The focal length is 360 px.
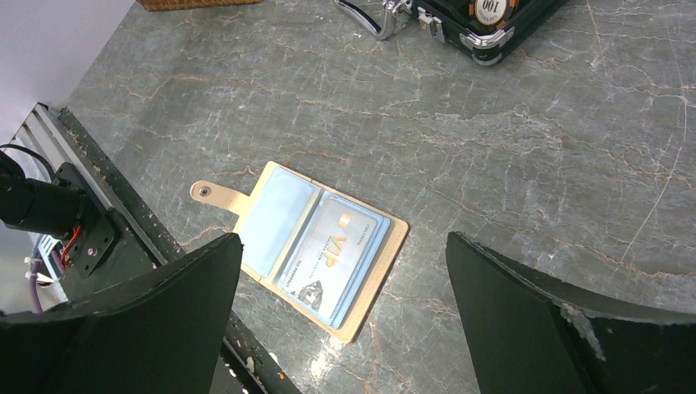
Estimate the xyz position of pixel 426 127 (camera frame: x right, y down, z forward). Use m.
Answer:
(0.067, -0.059, 0.296)

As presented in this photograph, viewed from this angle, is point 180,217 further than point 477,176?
Yes

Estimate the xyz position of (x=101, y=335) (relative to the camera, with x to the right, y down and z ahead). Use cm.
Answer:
(-4.5, 2.5, 6.5)

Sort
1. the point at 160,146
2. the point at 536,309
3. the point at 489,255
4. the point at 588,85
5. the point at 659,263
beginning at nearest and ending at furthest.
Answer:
the point at 536,309 → the point at 489,255 → the point at 659,263 → the point at 588,85 → the point at 160,146

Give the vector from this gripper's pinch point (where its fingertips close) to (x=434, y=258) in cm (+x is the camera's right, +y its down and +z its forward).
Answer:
(6.7, 2.7, 11.3)

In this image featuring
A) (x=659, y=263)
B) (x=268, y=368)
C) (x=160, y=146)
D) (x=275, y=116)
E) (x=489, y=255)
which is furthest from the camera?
(x=160, y=146)

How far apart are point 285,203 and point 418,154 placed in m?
0.127

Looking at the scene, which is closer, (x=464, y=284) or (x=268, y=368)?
(x=464, y=284)

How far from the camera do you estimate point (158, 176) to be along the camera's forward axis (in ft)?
1.401

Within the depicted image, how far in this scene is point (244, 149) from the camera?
14.90 inches

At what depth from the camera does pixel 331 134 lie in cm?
33.5

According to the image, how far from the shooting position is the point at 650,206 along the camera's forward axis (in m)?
0.217

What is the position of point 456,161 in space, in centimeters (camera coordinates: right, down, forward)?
(8.6, -2.9, 27.7)

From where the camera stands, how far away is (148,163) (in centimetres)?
44.4

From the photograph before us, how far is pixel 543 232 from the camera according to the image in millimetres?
238

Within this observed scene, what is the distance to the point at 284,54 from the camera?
1.294 feet

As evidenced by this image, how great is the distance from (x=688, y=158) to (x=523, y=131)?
0.094 m

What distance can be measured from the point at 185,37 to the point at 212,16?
52 millimetres

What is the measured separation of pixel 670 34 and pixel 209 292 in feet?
1.065

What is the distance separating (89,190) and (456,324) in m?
0.486

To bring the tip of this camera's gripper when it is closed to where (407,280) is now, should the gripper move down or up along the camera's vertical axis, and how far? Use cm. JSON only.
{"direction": "down", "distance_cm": 4.5}

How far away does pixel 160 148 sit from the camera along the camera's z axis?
441 mm

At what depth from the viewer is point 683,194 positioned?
212 mm

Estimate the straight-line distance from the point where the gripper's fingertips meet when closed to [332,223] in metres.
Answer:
0.148

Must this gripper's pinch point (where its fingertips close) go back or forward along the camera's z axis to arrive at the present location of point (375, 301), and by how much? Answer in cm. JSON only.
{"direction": "forward", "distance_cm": 12.3}

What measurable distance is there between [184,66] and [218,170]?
186 millimetres
